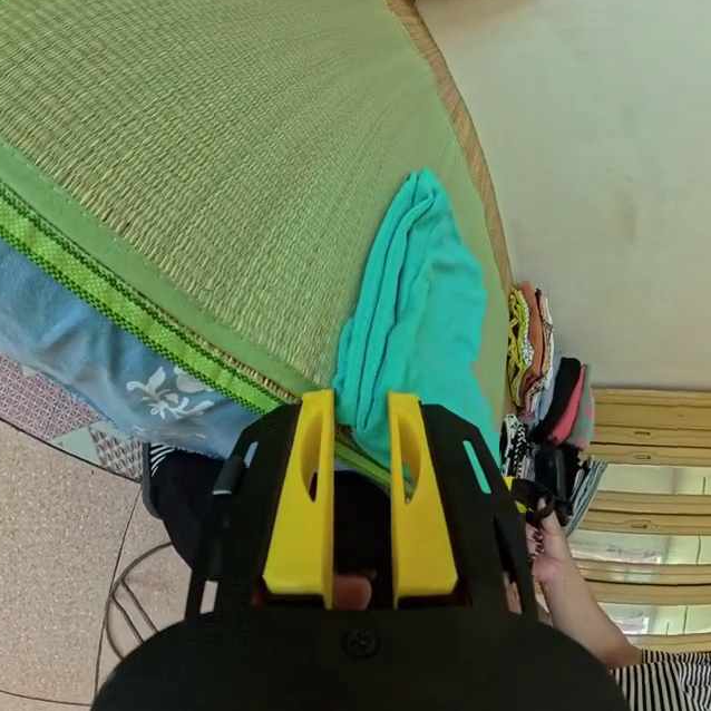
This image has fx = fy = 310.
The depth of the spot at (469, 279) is 55.6 cm.
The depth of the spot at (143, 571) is 61.4 cm.
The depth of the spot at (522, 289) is 139.7 cm.
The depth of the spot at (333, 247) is 29.7 cm.
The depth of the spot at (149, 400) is 20.6 cm.
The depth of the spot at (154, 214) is 15.6 cm.
